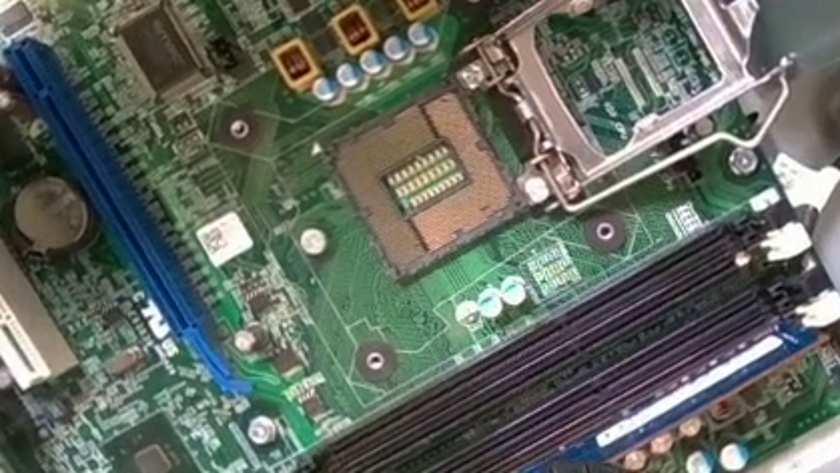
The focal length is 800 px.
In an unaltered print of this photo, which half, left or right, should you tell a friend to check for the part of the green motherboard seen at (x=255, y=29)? Left.
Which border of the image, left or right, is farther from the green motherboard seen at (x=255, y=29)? Right.
